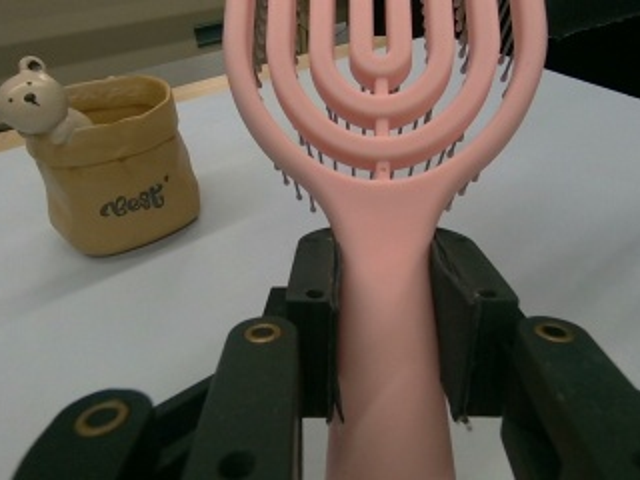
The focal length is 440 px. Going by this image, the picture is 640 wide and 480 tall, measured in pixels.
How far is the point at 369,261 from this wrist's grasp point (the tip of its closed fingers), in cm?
3.0

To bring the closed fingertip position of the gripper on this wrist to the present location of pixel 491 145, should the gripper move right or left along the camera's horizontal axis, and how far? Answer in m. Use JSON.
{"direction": "right", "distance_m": 0.019}

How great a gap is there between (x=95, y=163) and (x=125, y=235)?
4.4 centimetres

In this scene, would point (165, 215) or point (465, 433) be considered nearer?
point (465, 433)

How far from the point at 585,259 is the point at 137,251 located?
0.254 meters

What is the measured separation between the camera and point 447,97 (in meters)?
0.406

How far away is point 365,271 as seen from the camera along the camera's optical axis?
8.3 centimetres

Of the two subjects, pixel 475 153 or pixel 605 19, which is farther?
pixel 605 19

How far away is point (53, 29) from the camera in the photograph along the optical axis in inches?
47.50

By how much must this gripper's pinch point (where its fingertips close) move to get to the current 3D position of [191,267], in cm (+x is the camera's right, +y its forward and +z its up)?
(-8.6, 13.3, -0.8)

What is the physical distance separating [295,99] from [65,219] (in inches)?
7.97

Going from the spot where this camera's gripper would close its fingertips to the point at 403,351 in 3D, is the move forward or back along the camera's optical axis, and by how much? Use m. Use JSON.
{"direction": "back", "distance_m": 0.036}

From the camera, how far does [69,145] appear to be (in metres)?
0.210

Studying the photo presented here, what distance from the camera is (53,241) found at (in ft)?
0.886

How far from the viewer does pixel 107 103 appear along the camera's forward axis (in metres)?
0.262

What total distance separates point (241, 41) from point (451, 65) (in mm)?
43

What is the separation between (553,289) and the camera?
8.58 inches

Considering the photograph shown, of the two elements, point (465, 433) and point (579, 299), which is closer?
point (465, 433)

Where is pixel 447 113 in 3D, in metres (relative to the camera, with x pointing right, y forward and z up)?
(0.025, 0.085, 0.025)

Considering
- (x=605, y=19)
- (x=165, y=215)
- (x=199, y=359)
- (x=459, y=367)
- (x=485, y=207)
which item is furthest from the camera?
(x=485, y=207)

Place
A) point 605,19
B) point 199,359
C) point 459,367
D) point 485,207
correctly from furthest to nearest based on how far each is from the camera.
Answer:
point 485,207 → point 199,359 → point 605,19 → point 459,367

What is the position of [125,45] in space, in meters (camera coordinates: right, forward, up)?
(-0.586, 1.324, 0.588)

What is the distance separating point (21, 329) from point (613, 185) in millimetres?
359

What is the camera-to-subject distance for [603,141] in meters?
0.324

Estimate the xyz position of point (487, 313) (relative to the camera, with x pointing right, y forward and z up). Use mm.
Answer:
(26, 65, -11)

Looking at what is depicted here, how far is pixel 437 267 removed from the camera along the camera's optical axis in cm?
8.0
